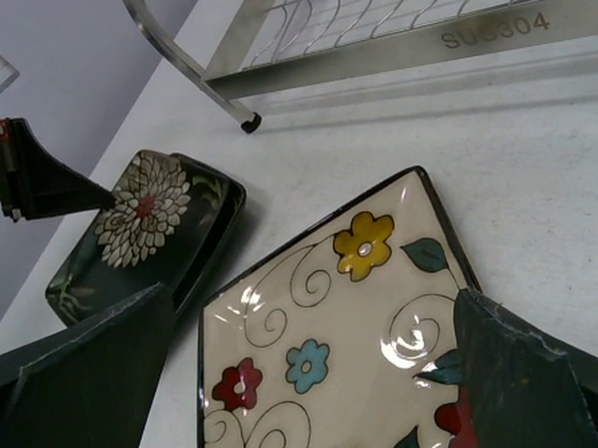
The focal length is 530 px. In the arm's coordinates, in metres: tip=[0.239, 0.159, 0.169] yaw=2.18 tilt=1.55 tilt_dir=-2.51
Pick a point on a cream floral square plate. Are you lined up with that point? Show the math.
Cream floral square plate: at (339, 443)
Going straight down, the gripper lands at: (516, 437)
Gap right in the image ≈ -0.098 m
Gap up in the image ≈ 0.012 m
Image right, in the arm's axes = (cos(yaw), sin(yaw)) = (cos(2.18), sin(2.18)) = (-0.572, 0.820)
Image up, in the arm's axes = (-sin(yaw), cos(yaw)) = (-0.820, -0.572)
Move = gap right * image right + gap up * image up = -0.098 * (-0.572, 0.820) + 0.012 * (-0.820, -0.572) = (0.046, -0.087) m
Target = tip + move = (0.239, 0.159) + (0.046, -0.087) = (0.285, 0.072) m
Distance to move = sqrt(0.046^2 + (-0.087)^2) = 0.098 m
Lined up (within 0.02 m)? 0.098 >= 0.02, so no
